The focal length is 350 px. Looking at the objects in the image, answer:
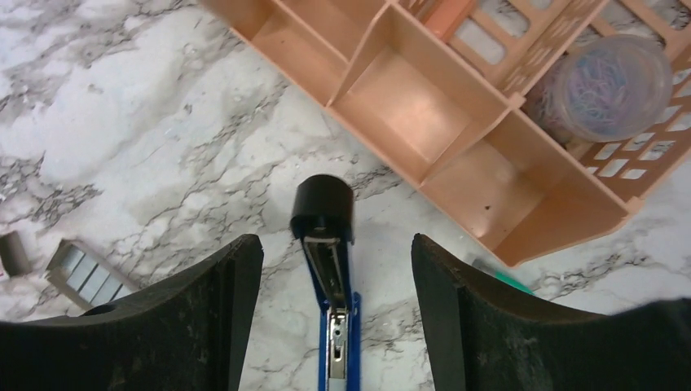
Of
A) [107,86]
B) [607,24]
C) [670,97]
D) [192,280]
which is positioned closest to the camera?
[192,280]

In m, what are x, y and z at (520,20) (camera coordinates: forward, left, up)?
(0.249, -0.123, 0.126)

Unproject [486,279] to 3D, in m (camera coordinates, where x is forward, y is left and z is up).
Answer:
(0.094, -0.037, -0.022)

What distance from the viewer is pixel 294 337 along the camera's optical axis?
0.961 ft

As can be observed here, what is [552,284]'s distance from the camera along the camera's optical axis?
272mm

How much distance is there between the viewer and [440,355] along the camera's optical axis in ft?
0.345

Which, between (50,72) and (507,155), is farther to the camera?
(50,72)

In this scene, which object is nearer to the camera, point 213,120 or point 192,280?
point 192,280

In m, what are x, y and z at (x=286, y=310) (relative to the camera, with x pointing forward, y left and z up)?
(0.291, 0.050, -0.093)

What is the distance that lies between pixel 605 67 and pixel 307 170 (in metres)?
0.208

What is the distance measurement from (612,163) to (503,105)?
0.099 meters

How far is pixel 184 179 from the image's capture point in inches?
11.18

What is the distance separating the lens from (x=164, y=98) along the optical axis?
27.7 centimetres

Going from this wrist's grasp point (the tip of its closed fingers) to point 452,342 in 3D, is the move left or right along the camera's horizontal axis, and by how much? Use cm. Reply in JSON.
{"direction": "right", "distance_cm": 3.3}

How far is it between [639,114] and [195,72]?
0.302 metres

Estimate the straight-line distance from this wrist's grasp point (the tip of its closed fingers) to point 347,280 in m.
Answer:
0.057

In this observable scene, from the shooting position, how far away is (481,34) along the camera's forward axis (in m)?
0.252

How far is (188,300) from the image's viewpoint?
8.4 centimetres

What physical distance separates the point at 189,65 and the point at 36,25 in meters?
0.129

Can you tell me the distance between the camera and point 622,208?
0.176 metres

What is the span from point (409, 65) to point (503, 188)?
0.115m

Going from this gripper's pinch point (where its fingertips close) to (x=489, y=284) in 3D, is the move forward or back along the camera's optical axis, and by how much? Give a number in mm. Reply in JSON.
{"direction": "back", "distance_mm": 59}

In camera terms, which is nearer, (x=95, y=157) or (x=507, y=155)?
(x=507, y=155)

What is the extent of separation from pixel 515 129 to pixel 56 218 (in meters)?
0.359

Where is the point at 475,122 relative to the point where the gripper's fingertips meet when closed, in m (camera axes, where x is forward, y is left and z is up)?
(0.069, -0.084, 0.065)

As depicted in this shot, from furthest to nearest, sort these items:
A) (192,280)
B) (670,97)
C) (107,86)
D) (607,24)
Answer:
(107,86), (607,24), (670,97), (192,280)

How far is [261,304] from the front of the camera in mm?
292
